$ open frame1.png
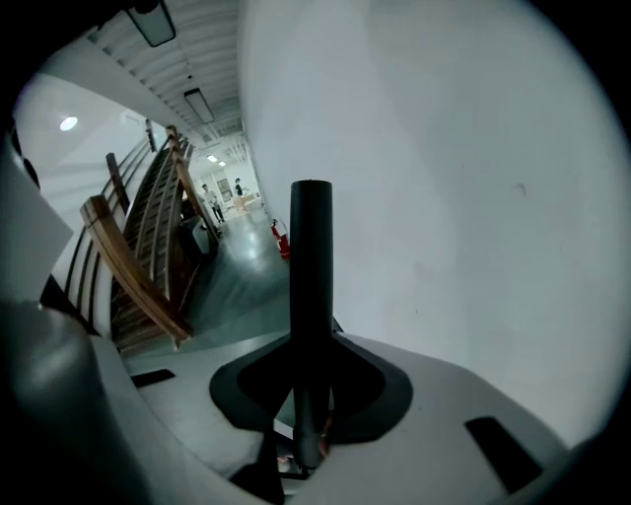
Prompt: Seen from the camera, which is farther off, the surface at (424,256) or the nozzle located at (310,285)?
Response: surface at (424,256)

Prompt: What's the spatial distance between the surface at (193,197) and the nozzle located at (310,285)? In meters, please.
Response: 2.709

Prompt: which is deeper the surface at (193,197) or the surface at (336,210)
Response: surface at (193,197)

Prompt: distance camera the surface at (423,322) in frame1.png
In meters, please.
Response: 0.220

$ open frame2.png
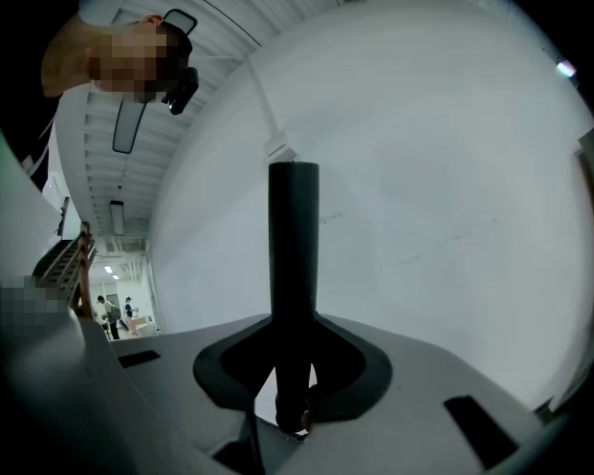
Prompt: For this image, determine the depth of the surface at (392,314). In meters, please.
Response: 0.266

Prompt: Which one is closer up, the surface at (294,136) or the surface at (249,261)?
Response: surface at (294,136)

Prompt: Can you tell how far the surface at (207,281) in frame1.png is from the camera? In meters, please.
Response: 1.510

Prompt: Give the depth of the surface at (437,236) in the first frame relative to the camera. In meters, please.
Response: 0.156

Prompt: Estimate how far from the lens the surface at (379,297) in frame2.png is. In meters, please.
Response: 0.285

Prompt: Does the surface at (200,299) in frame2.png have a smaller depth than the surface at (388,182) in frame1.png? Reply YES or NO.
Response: NO

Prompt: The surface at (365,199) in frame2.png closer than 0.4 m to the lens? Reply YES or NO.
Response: YES

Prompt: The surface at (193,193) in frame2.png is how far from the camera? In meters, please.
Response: 0.772

